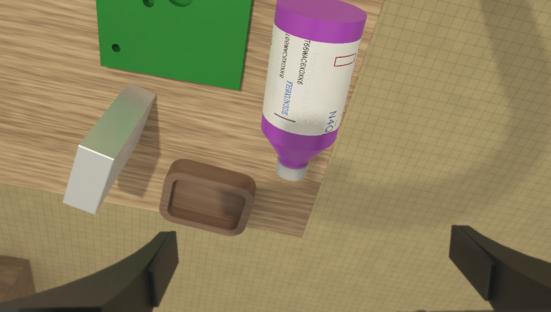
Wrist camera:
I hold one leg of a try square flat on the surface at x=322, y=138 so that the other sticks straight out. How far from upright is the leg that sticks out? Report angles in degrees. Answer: approx. 32 deg
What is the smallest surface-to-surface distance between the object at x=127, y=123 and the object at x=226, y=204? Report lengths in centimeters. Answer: approx. 4.1cm
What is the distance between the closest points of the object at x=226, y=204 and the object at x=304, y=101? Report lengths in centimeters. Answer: approx. 4.7cm
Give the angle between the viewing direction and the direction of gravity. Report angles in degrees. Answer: approx. 34 deg
